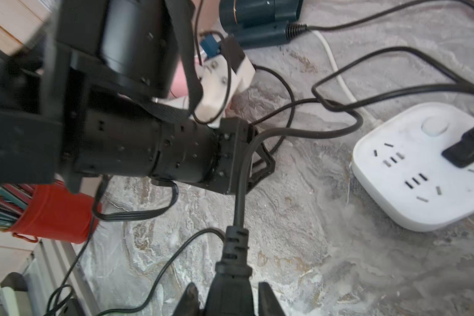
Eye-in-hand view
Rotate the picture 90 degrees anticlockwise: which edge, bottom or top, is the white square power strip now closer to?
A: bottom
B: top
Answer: B
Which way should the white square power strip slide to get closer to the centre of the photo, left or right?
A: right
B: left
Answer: B
